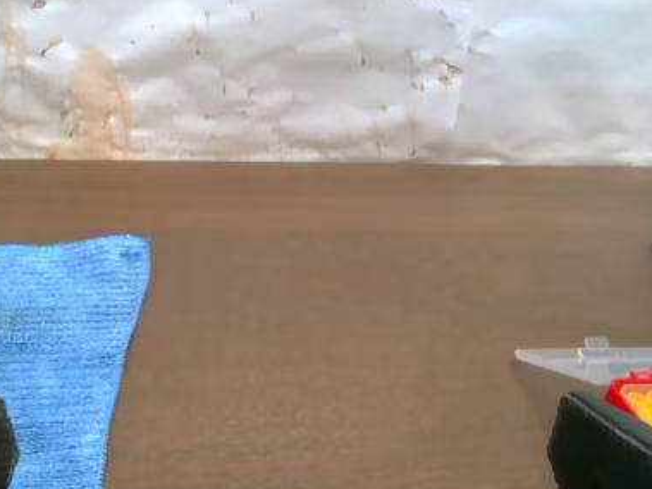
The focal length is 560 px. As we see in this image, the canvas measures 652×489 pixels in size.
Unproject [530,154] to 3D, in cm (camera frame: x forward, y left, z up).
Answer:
(67.2, -23.6, 10.6)

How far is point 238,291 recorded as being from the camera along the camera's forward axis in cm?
40.6

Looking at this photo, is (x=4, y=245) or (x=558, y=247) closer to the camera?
(x=4, y=245)

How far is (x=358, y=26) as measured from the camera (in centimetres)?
56.2

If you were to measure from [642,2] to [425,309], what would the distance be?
444 mm

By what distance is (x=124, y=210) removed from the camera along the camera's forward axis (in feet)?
1.601

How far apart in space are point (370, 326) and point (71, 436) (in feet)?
0.659

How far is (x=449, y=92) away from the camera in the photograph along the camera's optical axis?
61.4 cm

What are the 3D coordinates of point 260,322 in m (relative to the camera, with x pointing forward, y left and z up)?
(0.380, 0.045, -0.053)

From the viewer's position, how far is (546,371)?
14.69 inches

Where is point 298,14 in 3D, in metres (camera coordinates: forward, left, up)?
(0.546, 0.028, 0.229)

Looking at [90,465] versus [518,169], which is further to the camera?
[518,169]

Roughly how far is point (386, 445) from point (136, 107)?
0.423 meters

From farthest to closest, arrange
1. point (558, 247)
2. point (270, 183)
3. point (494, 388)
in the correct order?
1. point (270, 183)
2. point (558, 247)
3. point (494, 388)

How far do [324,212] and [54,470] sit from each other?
0.324 meters

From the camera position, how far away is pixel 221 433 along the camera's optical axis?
0.297 meters

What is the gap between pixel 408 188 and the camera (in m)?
0.584

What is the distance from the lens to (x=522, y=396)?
351mm

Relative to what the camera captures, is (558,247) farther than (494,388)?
Yes

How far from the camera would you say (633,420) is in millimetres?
85

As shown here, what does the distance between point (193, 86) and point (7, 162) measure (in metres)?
0.210

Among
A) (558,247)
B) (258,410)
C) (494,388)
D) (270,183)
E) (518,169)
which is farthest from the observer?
(518,169)

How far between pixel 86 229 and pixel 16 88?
0.196 meters
